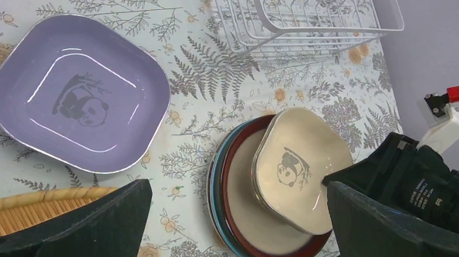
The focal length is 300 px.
The lateral offset of the rack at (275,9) from the gripper fingertips is 6 cm right.
Distance from the claw tips to the cream rounded-square dish at (301,150) is estimated at 29 cm.
The estimated depth of the lilac dish at (85,96) from the camera is 32 cm.
To grasp the lilac dish at (85,96), the jaws have to slide left.
